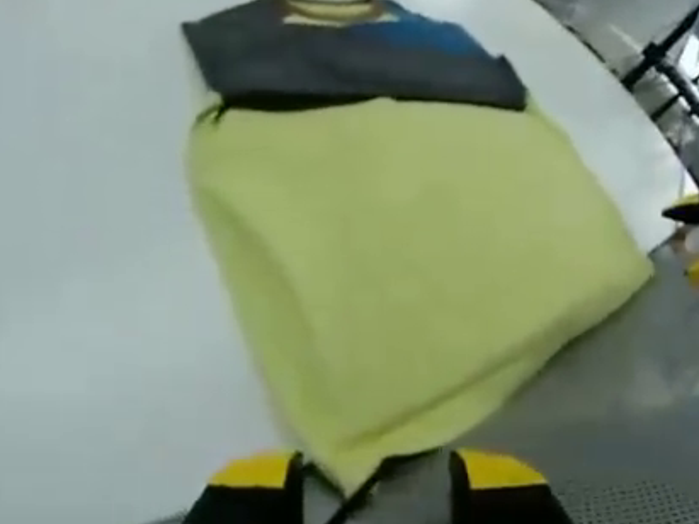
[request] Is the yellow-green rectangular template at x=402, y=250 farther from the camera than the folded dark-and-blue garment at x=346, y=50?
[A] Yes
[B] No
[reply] [B]
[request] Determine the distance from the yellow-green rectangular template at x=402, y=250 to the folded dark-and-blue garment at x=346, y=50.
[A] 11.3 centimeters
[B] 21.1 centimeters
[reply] [B]
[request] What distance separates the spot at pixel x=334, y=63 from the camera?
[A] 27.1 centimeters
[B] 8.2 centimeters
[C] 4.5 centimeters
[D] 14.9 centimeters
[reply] [A]
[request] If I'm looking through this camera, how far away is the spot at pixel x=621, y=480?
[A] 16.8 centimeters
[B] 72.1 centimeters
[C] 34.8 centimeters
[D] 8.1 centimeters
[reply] [A]
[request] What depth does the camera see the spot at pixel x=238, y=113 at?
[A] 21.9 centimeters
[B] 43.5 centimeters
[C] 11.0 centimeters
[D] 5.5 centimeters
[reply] [A]
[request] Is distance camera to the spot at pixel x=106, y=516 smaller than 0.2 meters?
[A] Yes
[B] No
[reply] [A]
